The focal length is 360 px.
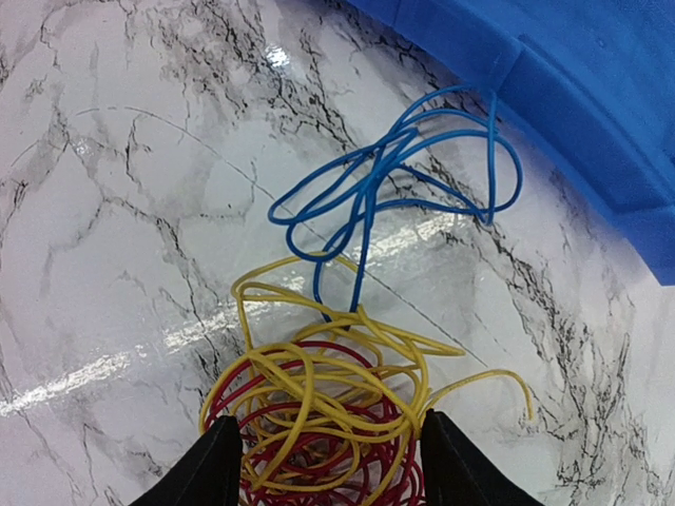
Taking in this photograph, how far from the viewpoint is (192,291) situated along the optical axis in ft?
0.42

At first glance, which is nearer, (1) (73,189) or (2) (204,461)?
(2) (204,461)

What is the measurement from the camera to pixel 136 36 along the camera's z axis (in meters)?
0.14

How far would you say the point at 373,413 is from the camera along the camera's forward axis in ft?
0.40

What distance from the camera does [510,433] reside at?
0.12m

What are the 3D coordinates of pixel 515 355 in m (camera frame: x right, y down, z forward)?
(0.074, 0.042, 0.128)

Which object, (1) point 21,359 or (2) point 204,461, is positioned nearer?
(2) point 204,461

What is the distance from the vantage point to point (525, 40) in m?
0.08

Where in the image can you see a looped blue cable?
(373, 181)

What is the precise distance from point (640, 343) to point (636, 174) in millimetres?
98

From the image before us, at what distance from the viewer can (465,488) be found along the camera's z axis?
0.204 ft

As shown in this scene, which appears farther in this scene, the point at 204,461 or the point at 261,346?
the point at 261,346

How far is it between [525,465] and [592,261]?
94mm

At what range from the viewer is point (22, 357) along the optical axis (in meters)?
0.12

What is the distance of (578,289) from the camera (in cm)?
13.1

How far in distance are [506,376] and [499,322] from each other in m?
0.02

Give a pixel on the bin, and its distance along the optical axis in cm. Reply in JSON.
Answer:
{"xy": [591, 95], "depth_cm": 8.2}

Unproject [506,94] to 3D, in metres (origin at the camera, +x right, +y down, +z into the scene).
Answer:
(0.060, -0.053, 0.105)

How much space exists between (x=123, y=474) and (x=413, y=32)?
212 mm
